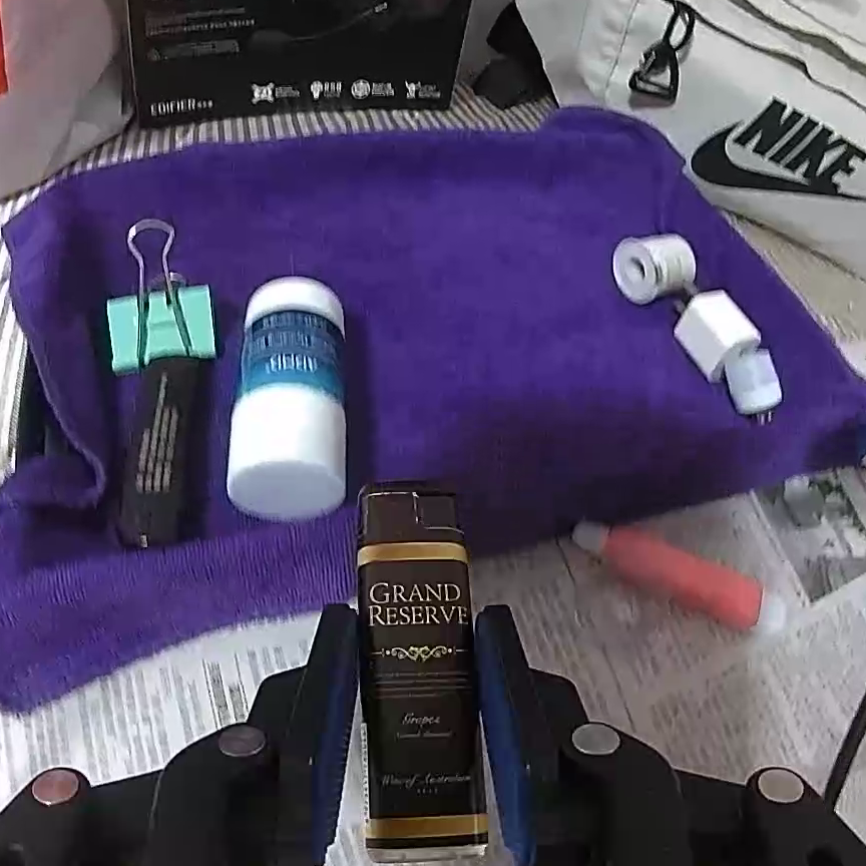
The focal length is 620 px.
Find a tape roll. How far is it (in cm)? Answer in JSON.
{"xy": [650, 268], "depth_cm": 25.9}
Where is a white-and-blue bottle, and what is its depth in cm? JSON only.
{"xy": [290, 397], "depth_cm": 17.8}
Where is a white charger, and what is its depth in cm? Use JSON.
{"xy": [719, 337], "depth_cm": 23.9}
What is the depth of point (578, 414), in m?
0.23
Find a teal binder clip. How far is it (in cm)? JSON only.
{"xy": [159, 331], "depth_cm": 21.4}
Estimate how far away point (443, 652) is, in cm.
11.6
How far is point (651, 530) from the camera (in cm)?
21.5
